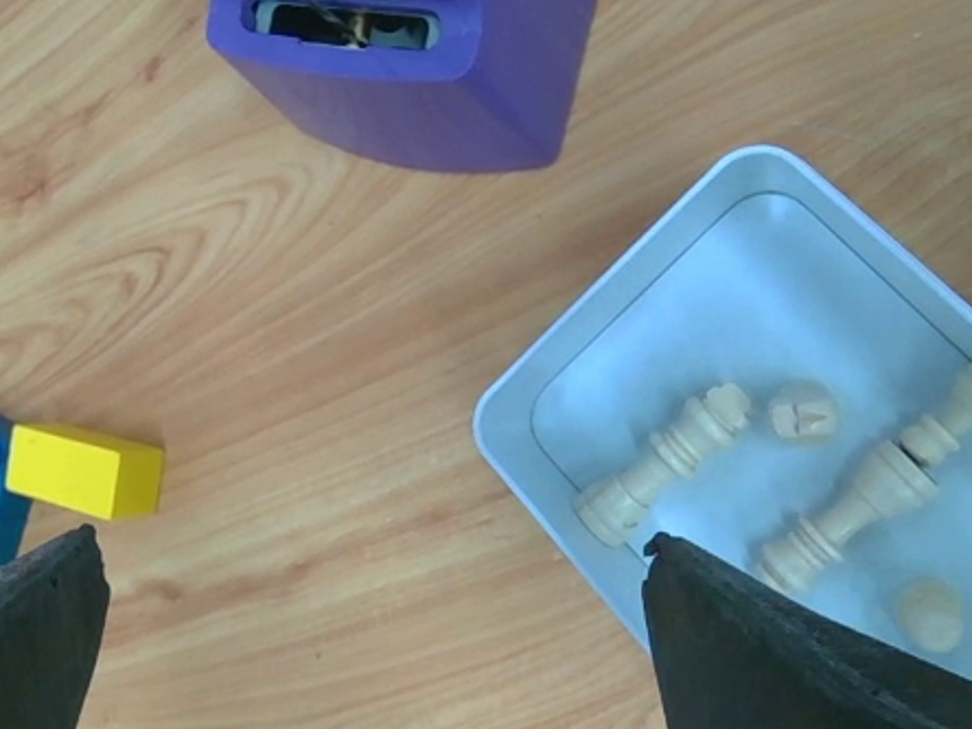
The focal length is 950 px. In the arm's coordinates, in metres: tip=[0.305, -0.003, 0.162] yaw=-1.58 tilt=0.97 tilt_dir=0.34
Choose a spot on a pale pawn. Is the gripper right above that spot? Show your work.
Pale pawn: at (614, 504)
Going straight down, the gripper lands at: (546, 511)
Offset right in the picture ≈ 0.010 m
Offset up in the picture ≈ 0.001 m
Picture right, in the arm's axes = (cos(yaw), sin(yaw)) = (cos(-1.58), sin(-1.58)) = (-0.009, -1.000)
Picture up, in the arm's axes = (-sin(yaw), cos(yaw)) = (1.000, -0.009)
Move = offset right × picture right + offset up × picture up = 0.010 × (-0.009, -1.000) + 0.001 × (1.000, -0.009) = (0.001, -0.010) m
New position = tip + move = (0.305, -0.003) + (0.001, -0.010) = (0.306, -0.013) m
Distance to move = √(0.001² + (-0.010)²) = 0.010 m
Lined up (within 0.02 m)? 0.010 < 0.02, so yes
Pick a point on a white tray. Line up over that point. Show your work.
White tray: at (762, 292)
Going straight down, the gripper lands at: (546, 511)
Offset right in the picture ≈ 0.046 m
Offset up in the picture ≈ 0.059 m
Picture right, in the arm's axes = (cos(yaw), sin(yaw)) = (cos(-1.58), sin(-1.58)) = (-0.009, -1.000)
Picture up, in the arm's axes = (-sin(yaw), cos(yaw)) = (1.000, -0.009)
Move = offset right × picture right + offset up × picture up = 0.046 × (-0.009, -1.000) + 0.059 × (1.000, -0.009) = (0.059, -0.047) m
New position = tip + move = (0.305, -0.003) + (0.059, -0.047) = (0.364, -0.050) m
Distance to move = √(0.059² + (-0.047)²) = 0.075 m
Already lined up (within 0.02 m)? 0.075 ≥ 0.02, so no
